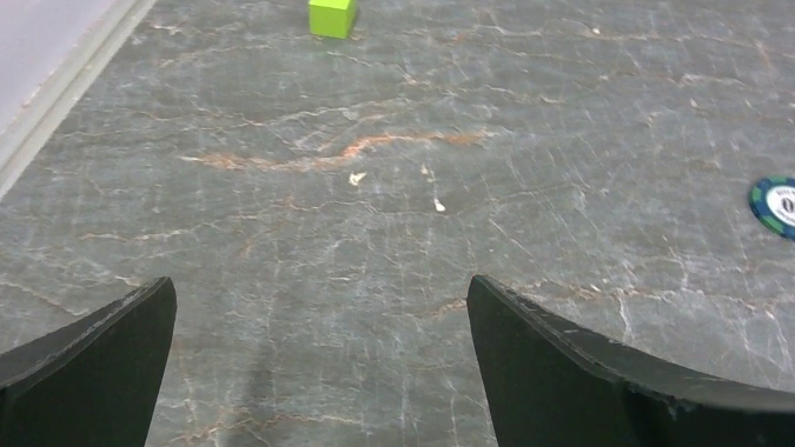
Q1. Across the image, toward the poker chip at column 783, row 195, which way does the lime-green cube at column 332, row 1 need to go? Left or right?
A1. Right

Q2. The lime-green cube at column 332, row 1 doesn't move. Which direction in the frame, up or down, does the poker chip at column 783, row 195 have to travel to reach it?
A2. Up

